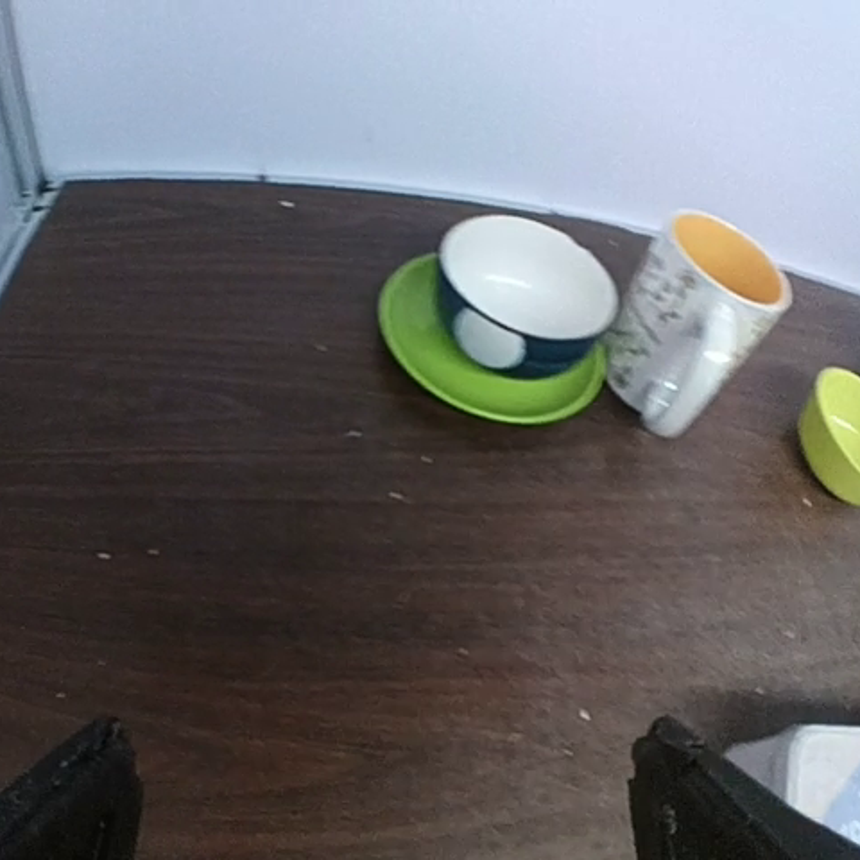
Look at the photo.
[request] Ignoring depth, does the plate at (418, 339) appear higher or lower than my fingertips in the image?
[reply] In the image, the plate at (418, 339) appears higher than the fingertips.
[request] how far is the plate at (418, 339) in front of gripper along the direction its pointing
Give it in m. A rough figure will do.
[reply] Roughly 0.31 m ahead of the tips.
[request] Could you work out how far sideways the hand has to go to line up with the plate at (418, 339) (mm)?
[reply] My estimate is 20 mm to the right.
